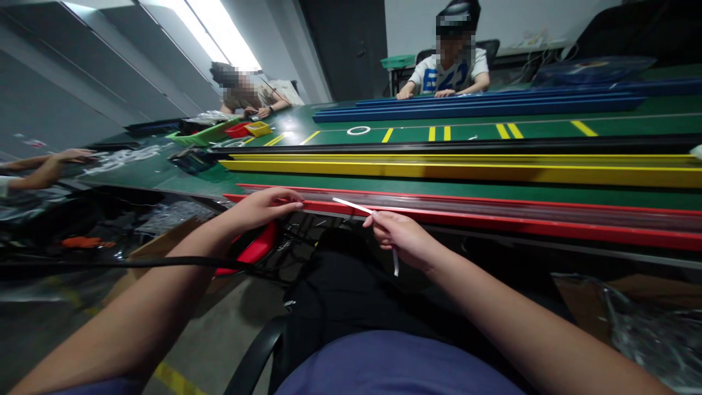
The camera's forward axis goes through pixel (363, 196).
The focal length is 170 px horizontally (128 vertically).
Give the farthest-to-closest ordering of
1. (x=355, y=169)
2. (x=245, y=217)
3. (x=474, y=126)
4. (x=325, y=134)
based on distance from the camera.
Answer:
(x=325, y=134) > (x=474, y=126) > (x=355, y=169) > (x=245, y=217)

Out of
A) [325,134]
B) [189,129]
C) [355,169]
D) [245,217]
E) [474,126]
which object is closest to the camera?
[245,217]

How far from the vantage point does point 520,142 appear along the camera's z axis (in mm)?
516

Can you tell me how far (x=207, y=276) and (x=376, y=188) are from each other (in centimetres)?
38.8

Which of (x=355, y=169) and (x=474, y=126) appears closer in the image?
(x=355, y=169)

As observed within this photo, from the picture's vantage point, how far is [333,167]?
503 millimetres

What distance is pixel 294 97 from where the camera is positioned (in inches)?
70.82

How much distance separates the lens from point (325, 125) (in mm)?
902

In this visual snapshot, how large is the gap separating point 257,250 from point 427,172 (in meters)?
0.640

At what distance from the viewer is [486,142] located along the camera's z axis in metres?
0.542

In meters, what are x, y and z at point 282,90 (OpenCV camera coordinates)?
(-0.843, -1.458, 1.760)

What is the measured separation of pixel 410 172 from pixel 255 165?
0.547 metres

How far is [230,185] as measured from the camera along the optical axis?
23.95 inches

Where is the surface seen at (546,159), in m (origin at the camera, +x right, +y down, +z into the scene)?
(0.417, -0.113, 0.385)

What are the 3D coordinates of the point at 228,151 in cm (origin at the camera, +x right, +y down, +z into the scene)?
(-61.4, -26.9, 76.9)

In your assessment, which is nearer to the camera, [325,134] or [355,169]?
[355,169]

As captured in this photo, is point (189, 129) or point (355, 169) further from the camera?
point (189, 129)

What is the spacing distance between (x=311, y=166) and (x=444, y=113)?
0.667 metres

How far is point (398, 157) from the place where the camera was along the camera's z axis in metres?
0.491

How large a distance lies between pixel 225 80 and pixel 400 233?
1.728 meters

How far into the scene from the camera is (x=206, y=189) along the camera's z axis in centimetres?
60.8

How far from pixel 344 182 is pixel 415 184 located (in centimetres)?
19.8

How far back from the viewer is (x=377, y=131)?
74.6 cm
